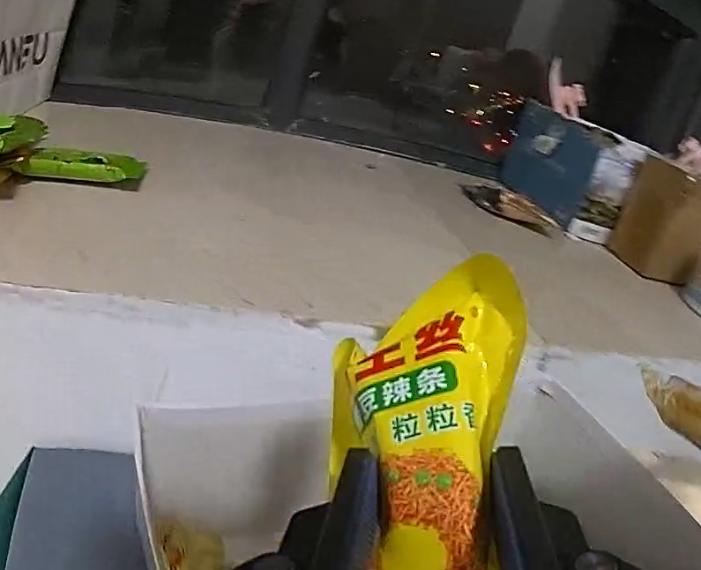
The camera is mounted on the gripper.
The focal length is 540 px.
<question>How much further away from here is point (413, 20) than the yellow snack pouch @ (436, 508) in cm?</question>
<answer>68.7 cm.</answer>
<question>Let me know the depth of point (409, 146). In cm, please.</question>
<answer>88.4 cm.</answer>
<question>Estimate the real-world distance between point (409, 146) and point (413, 20). In cm, please.</question>
<answer>21.2 cm.</answer>
<question>Next, the distance between point (257, 448) and the yellow snack pouch @ (436, 508). In cm, please.</question>
<answer>20.0 cm.</answer>
<question>How much further from the lens than point (257, 448) is point (372, 101) in cm?</question>
<answer>56.2 cm.</answer>
<question>Tell me how far into the scene point (130, 106) sits, measured from the camera. In cm, please.</question>
<answer>75.8 cm.</answer>
<question>Measure point (659, 554) to point (130, 106), straight line. In cm, please.</question>
<answer>85.0 cm.</answer>
